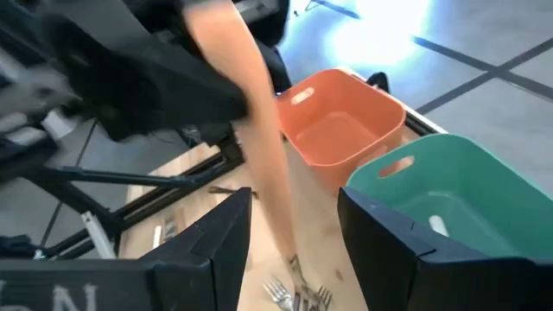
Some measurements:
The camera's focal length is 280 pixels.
- the teal bin near (460,193) horizontal side vs hand: right
- range to the teal bin near (460,193): 437 mm
